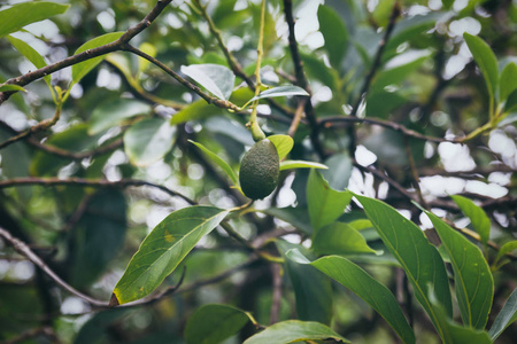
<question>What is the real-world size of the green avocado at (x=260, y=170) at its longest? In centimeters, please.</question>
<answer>6.9</answer>
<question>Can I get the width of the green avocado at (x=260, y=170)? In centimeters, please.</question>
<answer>4.5</answer>
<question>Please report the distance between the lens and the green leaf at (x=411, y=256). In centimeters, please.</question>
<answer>62.3</answer>
